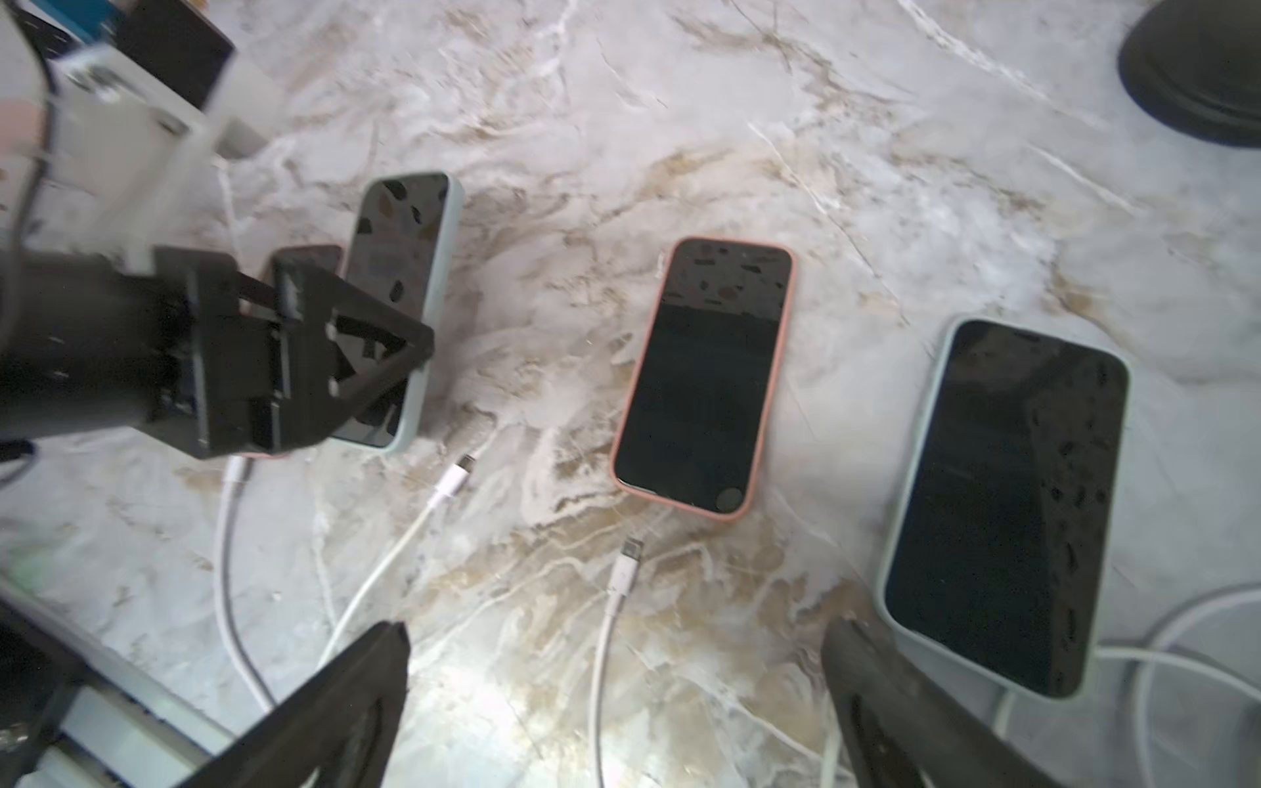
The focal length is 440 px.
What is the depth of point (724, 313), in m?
0.248
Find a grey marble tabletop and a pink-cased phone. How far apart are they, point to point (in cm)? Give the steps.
Grey marble tabletop: at (682, 136), depth: about 31.1 cm
Pink-cased phone: at (707, 376), depth: about 23.9 cm
Gap across the image: about 15.9 cm
Depth gap = 31.1 - 23.9 = 7.2 cm
Total distance = sqrt(gap across the image^2 + depth gap^2) = sqrt(15.9^2 + 7.2^2) = 17.5 cm
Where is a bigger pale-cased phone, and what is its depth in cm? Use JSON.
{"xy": [1011, 504], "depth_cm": 19.1}
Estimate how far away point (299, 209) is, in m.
0.364
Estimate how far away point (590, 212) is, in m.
0.303
